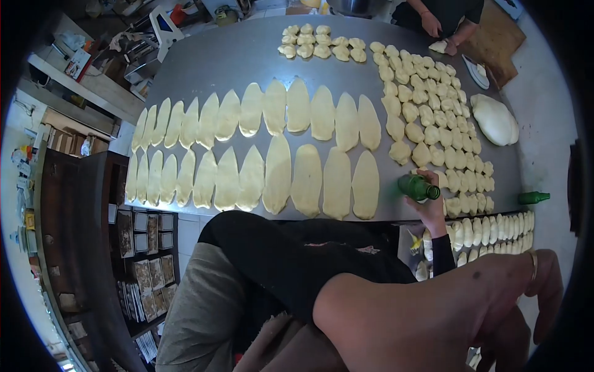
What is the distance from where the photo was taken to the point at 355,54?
1.693ft

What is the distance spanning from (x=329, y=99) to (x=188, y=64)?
0.622 m

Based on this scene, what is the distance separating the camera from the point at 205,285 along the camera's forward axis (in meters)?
0.163

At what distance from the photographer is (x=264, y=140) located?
535 mm

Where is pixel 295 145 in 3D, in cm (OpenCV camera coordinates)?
(1.2, -11.6, 52.6)

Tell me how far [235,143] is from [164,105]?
1.305 feet

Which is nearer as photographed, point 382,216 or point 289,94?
point 382,216

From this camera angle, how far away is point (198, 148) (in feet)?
1.801

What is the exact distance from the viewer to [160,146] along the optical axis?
0.561 meters

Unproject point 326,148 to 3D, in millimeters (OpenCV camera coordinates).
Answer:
(97, -108, 517)

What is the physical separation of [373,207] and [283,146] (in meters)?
0.299

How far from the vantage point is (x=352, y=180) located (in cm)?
50.1

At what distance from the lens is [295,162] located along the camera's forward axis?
521 mm

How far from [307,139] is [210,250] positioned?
0.409m

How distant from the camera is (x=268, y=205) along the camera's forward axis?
1.661 ft

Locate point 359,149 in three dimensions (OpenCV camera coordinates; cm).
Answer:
(19.0, -10.6, 50.6)

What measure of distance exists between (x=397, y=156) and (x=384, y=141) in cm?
5.9

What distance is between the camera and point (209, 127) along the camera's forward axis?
1.820 ft

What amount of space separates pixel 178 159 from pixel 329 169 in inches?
18.86
